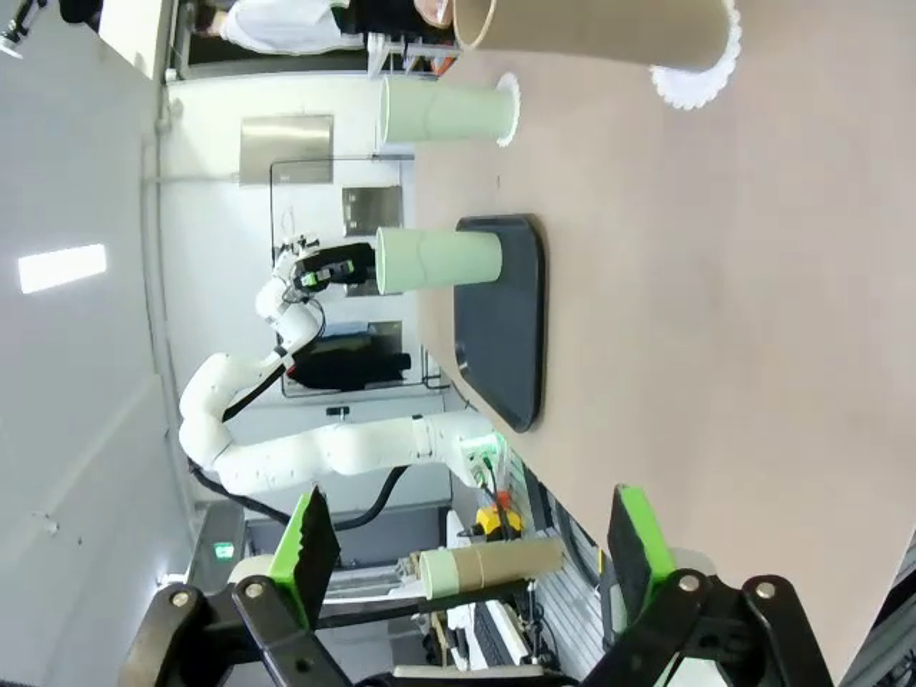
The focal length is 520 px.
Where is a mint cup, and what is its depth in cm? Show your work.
Location: (415, 258)
Edges: (438, 231), (438, 286)
Apparent size = 286 - 231 = 55 px
Actual size ≈ 7.2 cm
Depth = focal length * actual size / apparent size = 520 * 7.2 / 55 = 68.1 cm
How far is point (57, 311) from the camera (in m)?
2.203
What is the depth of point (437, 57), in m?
3.055
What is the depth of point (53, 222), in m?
2.103
